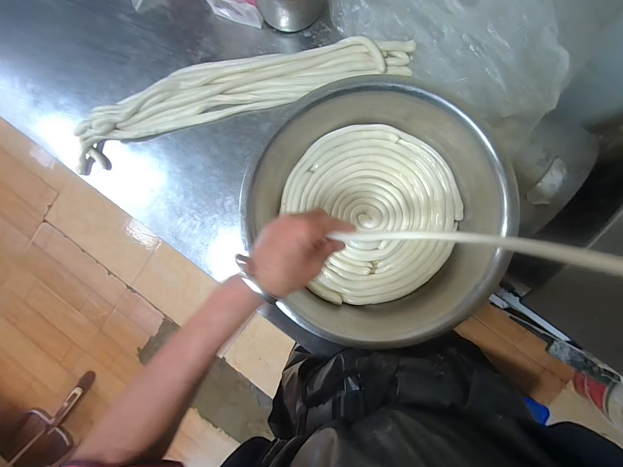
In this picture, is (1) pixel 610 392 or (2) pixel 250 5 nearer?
(2) pixel 250 5

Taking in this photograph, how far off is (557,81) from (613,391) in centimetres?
126.9

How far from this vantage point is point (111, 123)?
0.501 metres

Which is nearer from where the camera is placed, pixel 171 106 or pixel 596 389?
pixel 171 106

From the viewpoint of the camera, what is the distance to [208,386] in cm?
140.6

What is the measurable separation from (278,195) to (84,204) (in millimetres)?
1423

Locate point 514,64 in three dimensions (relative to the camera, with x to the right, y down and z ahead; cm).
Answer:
(30.2, -25.2, 39.9)

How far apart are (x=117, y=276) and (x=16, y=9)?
118.1cm

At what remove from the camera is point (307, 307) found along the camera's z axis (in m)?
0.404

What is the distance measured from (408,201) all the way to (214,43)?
47.1cm

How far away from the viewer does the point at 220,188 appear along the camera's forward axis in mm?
499

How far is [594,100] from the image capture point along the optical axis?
0.665m

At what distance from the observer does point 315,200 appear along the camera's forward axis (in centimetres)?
44.7

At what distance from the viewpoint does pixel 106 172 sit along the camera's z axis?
52.8 cm

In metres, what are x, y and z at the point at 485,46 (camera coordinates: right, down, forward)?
(0.259, -0.278, 0.399)

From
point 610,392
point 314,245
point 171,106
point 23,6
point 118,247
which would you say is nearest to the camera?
point 314,245

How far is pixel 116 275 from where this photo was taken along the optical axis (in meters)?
1.421

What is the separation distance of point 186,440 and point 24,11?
5.488 feet

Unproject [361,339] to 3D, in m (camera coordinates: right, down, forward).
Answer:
(0.067, 0.142, 0.361)

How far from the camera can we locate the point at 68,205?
138.4 cm

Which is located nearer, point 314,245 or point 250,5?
point 314,245

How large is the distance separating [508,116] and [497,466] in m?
0.473

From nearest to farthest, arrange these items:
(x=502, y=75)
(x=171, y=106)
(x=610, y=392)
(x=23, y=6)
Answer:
1. (x=502, y=75)
2. (x=171, y=106)
3. (x=23, y=6)
4. (x=610, y=392)
